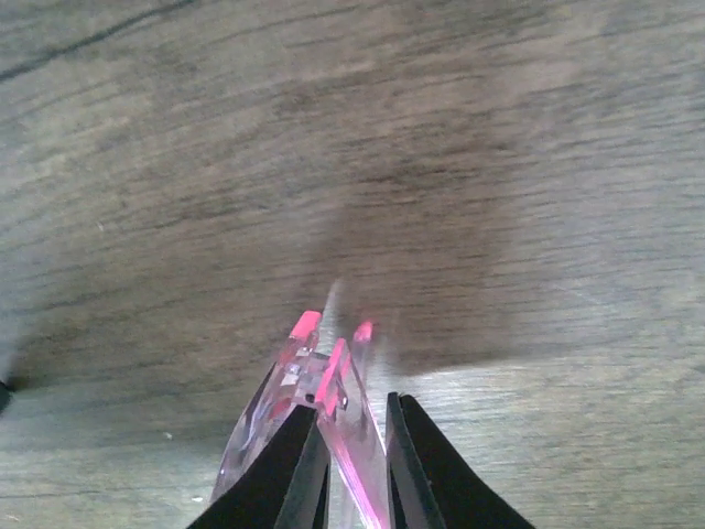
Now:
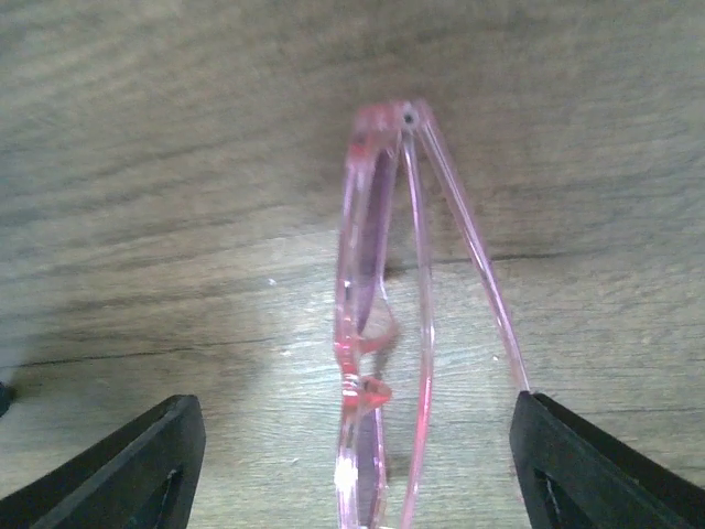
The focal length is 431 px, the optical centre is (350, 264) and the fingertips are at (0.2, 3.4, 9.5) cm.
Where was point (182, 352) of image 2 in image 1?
[90, 494]
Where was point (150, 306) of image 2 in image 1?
[45, 454]
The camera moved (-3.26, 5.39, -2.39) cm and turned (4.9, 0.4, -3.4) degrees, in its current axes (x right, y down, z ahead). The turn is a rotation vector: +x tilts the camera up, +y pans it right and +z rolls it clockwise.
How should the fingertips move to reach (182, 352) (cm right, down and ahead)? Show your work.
Match in image 1: (90, 494)
Lens distortion: small
Without the rotation = (90, 494) rotated by (-4.9, -0.4, 3.4) degrees = (58, 528)
Disparity in y = 528 - 352 = 176 px
Pixels from centre = 528 - 264 = 264 px
Depth = (focal length × move down - pixels from centre × move ahead) / disparity = (431 × 5.39 - 264 × (-2.39)) / 176 = (2323.09 - (-630.96)) / 176 = 2954.05 / 176 = 16.8 cm
Right of the camera = (x - centre x) × depth / focal length = (182 - 350) × 16.8 / 431 = -6.5 cm
Down from the camera = (y - centre y) × depth / focal length = (352 - 264) × 16.8 / 431 = 3.4 cm
Offset = (right, down, depth) - fingertips = (-6.5, 3.4, 16.8) - (0.2, 3.4, 9.5) = (-6.7, 0.0, 7.3) cm
Is that point where the fingertips would close? no
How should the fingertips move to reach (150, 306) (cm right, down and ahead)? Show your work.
Match in image 1: (45, 454)
Lens distortion: small
Without the rotation = (45, 454) rotated by (-4.9, -0.4, 3.4) degrees = (15, 481)
Disparity in y = 481 - 306 = 175 px
Pixels from centre = 481 - 264 = 217 px
Depth = (focal length × move down - pixels from centre × move ahead) / disparity = (431 × 5.39 - 217 × (-2.39)) / 175 = (2323.09 - (-518.63)) / 175 = 2841.72 / 175 = 16.2 cm
Right of the camera = (x - centre x) × depth / focal length = (150 - 350) × 16.2 / 431 = -7.5 cm
Down from the camera = (y - centre y) × depth / focal length = (306 - 264) × 16.2 / 431 = 1.6 cm
Offset = (right, down, depth) - fingertips = (-7.5, 1.6, 16.2) - (0.2, 3.4, 9.5) = (-7.7, -1.8, 6.7) cm
Is that point where the fingertips would close? no
